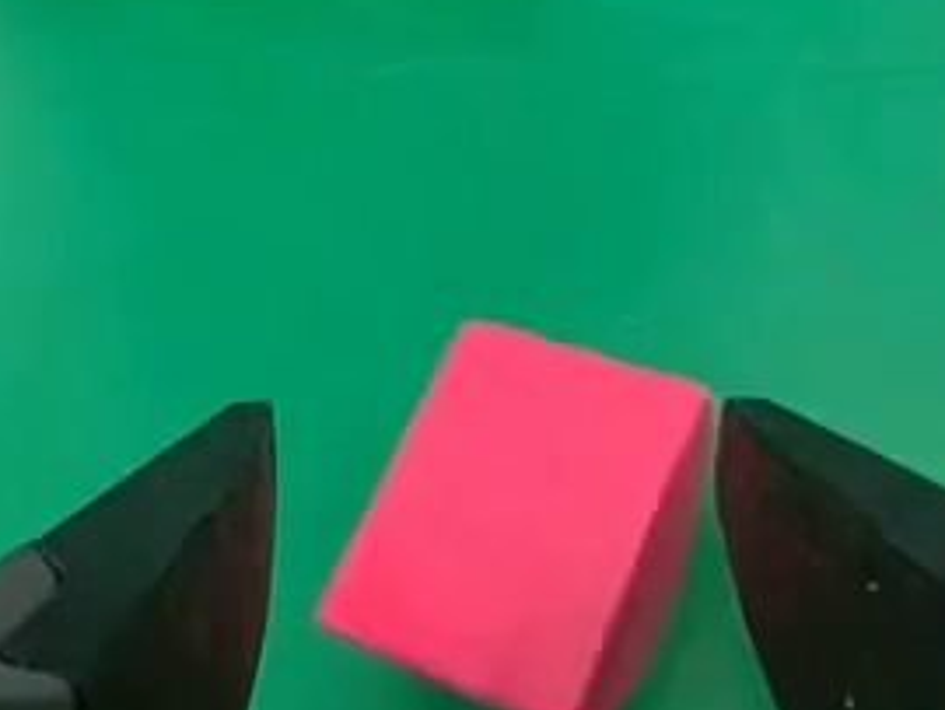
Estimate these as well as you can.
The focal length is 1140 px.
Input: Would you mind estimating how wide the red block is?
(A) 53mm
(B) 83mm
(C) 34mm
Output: (C)
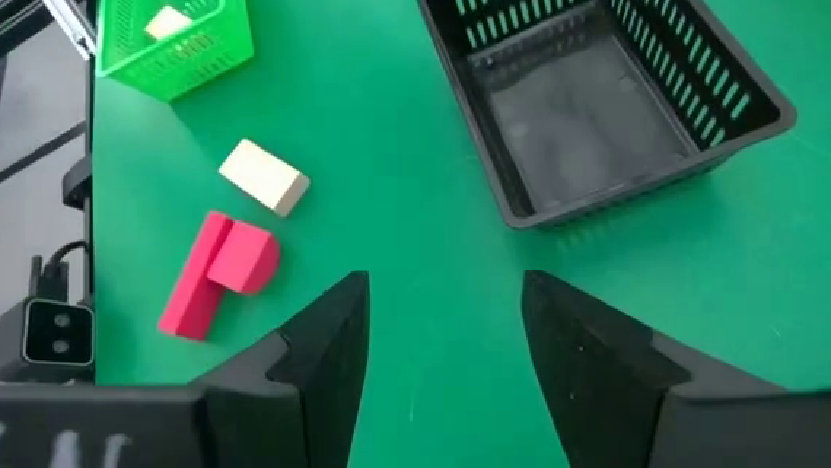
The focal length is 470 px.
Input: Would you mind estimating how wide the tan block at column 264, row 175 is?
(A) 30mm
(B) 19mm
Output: (A)
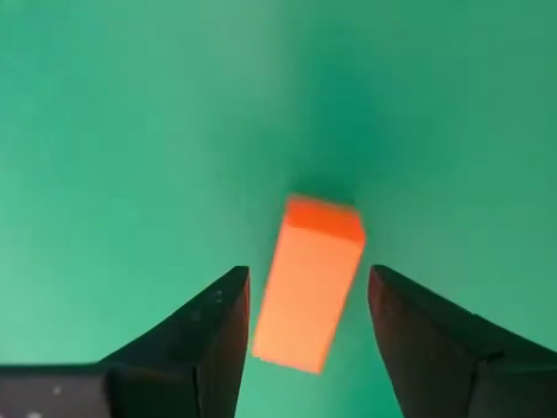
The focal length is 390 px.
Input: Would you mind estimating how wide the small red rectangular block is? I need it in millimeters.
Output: 27mm
